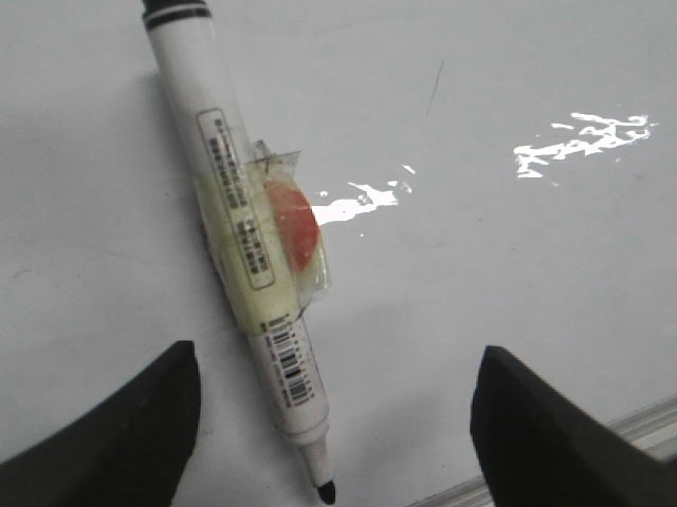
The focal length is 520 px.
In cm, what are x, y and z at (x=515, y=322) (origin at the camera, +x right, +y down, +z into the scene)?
(5.7, 2.9, 17.0)

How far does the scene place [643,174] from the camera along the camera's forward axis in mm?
181

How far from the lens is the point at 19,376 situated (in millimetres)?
135

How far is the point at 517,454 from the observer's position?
8.7cm

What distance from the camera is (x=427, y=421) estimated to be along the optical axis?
0.165 m

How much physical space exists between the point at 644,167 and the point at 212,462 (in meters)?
0.169

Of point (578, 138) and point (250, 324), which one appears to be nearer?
point (250, 324)

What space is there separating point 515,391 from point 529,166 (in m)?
0.095

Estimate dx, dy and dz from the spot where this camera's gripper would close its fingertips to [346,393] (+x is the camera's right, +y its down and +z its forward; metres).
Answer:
(0.003, 0.015, 0.041)

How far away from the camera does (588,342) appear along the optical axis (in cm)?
18.0

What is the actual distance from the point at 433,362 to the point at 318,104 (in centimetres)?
8.6

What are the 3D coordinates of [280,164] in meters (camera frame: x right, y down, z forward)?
(-0.016, -0.018, 0.139)

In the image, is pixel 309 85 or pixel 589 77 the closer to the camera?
pixel 309 85

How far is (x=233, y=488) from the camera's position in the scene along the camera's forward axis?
15.1 cm

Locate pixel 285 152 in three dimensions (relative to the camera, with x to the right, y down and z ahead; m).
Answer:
(-0.015, -0.023, 0.147)

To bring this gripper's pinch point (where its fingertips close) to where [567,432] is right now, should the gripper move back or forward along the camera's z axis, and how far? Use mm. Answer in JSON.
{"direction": "back", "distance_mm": 36}

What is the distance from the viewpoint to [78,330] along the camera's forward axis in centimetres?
13.8

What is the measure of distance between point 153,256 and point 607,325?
0.494 ft

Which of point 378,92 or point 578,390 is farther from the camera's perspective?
point 578,390

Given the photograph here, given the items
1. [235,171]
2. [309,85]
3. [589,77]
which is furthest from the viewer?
[589,77]

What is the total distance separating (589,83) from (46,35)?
0.527 feet

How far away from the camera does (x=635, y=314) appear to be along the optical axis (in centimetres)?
18.5

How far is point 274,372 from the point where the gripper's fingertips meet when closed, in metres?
0.021

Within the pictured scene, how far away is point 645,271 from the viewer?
185mm

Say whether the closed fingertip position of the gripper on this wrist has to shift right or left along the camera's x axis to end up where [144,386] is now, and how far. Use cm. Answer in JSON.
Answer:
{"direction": "left", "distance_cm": 3.3}

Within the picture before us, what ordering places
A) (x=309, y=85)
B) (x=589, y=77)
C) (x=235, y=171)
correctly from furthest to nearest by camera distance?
(x=589, y=77)
(x=309, y=85)
(x=235, y=171)

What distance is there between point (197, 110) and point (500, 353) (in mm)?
86
